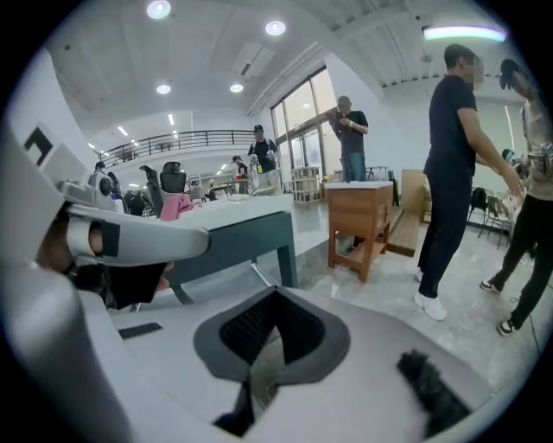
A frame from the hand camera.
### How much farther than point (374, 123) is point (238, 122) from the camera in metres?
The gap is 3.25 m.

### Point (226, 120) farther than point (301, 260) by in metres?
By about 4.13 m.

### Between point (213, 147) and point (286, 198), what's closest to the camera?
It's point (286, 198).

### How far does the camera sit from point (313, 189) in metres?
It's roughly 3.25 m from the lens.

